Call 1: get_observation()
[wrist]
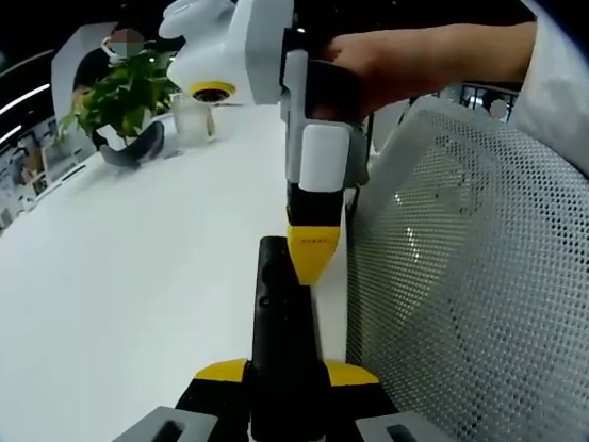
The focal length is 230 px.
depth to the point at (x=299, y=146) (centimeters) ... 9.0
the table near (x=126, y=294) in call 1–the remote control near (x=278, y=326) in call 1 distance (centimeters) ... 14.5
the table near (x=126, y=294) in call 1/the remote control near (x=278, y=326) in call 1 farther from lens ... table
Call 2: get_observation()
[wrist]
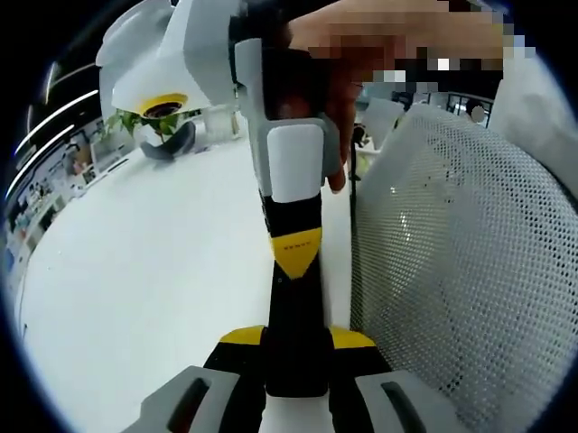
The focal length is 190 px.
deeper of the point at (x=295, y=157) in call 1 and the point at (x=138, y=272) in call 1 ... point at (x=138, y=272) in call 1
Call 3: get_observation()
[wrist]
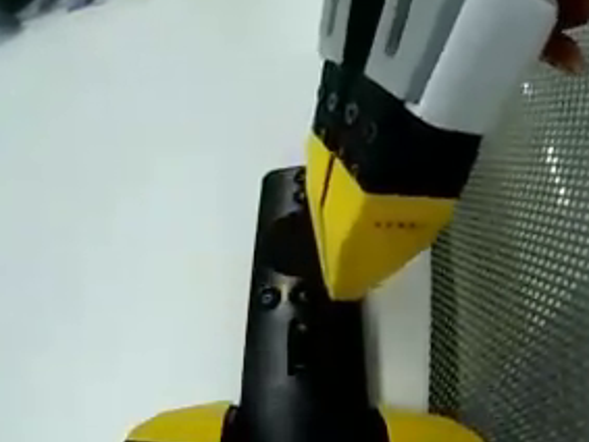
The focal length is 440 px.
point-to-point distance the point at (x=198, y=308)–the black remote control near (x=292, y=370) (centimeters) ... 5.1
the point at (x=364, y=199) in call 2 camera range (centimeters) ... 22.0
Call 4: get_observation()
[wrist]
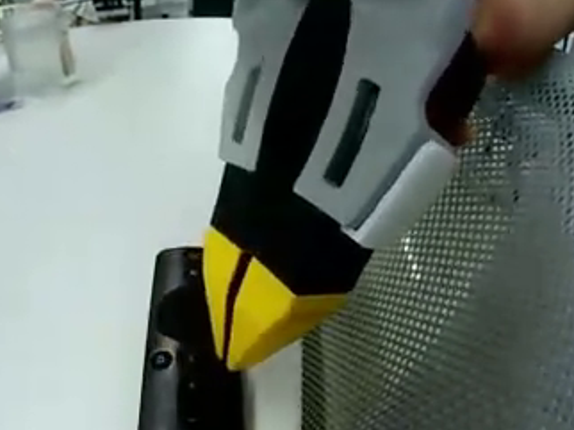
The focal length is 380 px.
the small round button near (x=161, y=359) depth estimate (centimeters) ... 12.5
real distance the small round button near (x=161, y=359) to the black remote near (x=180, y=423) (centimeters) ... 3.4
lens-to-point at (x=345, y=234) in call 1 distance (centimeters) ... 21.1
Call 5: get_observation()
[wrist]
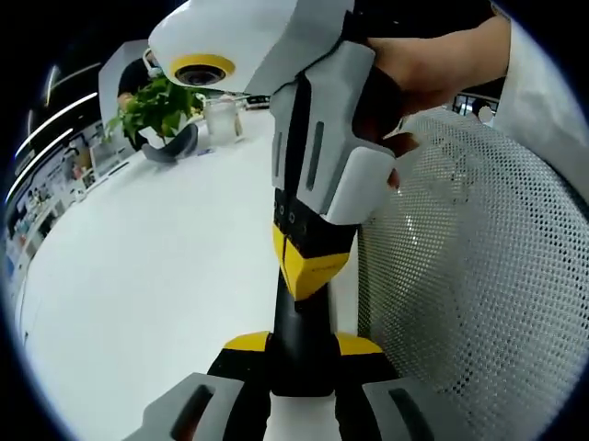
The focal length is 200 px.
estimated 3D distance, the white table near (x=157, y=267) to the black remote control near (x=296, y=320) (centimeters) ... 16.7
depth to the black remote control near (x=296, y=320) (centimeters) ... 11.0
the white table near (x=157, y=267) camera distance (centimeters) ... 16.6
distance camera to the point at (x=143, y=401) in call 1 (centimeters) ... 8.1
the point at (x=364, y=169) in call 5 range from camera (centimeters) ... 5.2
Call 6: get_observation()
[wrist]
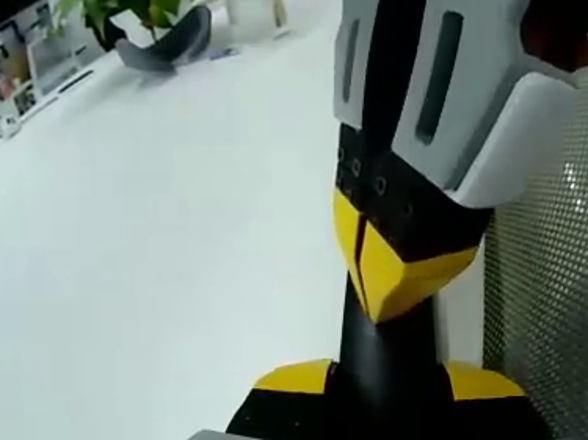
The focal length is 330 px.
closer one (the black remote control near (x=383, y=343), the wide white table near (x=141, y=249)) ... black remote control
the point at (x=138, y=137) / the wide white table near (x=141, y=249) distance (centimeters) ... 17.5
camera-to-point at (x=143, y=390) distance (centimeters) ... 13.7
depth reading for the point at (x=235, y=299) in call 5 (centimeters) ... 14.5
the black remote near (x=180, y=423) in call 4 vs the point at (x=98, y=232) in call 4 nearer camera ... black remote near (x=180, y=423) in call 4
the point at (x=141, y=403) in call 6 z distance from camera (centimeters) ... 13.2
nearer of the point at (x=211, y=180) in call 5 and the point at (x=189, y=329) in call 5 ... point at (x=189, y=329) in call 5
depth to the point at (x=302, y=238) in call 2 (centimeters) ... 9.1
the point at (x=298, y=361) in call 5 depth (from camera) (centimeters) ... 9.0
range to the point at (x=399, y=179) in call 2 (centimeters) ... 17.1
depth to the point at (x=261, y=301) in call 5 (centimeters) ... 14.4
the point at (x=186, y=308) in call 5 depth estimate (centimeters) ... 13.5
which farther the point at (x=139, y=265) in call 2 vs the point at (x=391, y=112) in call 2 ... point at (x=391, y=112) in call 2
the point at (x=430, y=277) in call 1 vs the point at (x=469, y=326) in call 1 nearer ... point at (x=469, y=326) in call 1
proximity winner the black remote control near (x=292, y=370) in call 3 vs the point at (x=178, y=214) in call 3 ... black remote control near (x=292, y=370) in call 3
